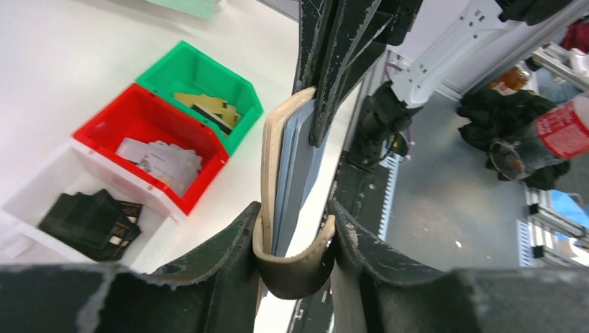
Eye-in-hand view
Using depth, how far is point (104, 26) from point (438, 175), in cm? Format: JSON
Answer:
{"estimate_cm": 75.6}
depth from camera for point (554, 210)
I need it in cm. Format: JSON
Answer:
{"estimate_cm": 75.9}
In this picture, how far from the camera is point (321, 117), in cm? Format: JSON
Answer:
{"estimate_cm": 14.7}
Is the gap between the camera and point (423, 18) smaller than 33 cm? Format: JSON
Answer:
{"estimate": false}
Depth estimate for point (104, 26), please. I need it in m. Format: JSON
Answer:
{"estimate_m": 0.583}
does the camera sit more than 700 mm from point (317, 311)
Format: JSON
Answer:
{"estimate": false}
